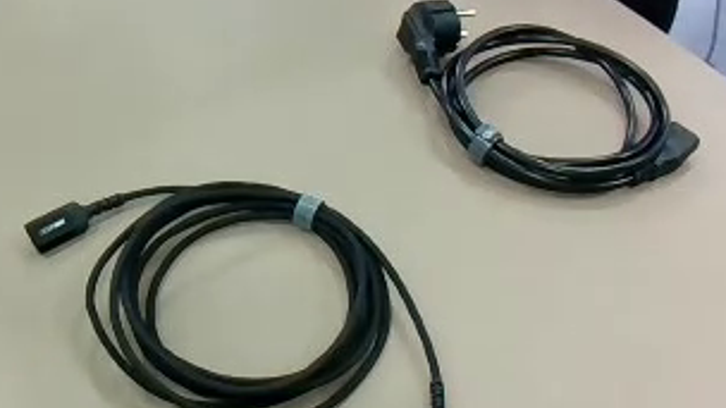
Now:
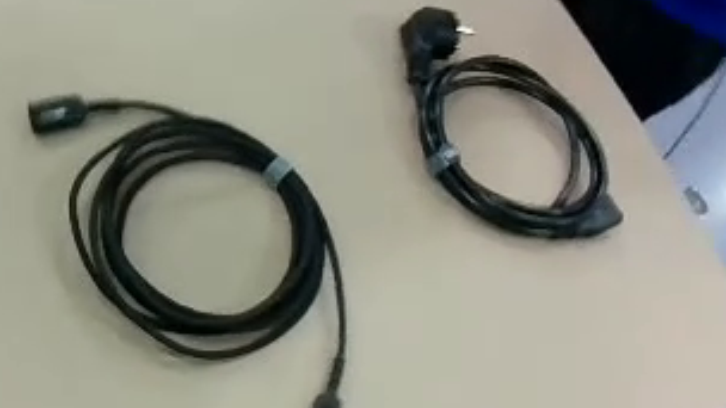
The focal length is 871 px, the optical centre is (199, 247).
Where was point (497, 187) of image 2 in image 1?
[553, 152]
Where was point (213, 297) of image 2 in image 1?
[273, 361]
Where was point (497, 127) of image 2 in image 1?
[535, 98]
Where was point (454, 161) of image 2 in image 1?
[496, 139]
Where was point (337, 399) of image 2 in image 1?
out of view
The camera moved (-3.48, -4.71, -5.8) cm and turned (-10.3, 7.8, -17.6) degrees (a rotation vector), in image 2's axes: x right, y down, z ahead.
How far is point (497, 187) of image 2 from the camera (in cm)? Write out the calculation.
Same point in image 1: (553, 152)
Lens distortion: too large to triangulate
Depth by eye ~ 56.1 cm
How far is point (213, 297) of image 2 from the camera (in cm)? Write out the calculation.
Same point in image 1: (273, 361)
Lens distortion: small
Without the rotation = (273, 361) rotated by (10.3, -7.8, 17.6) degrees = (142, 205)
Parallax in y = 205 - 297 = -92 px
Pixels from centre = 205 - 247 = -42 px
Depth = (focal length * move down - pixels from centre * move ahead) / parallax = (871 * (-4.71) - (-42) * (-5.8)) / (-92) = (-4102.41 - 243.6) / (-92) = -4346.01 / (-92) = 47.2 cm
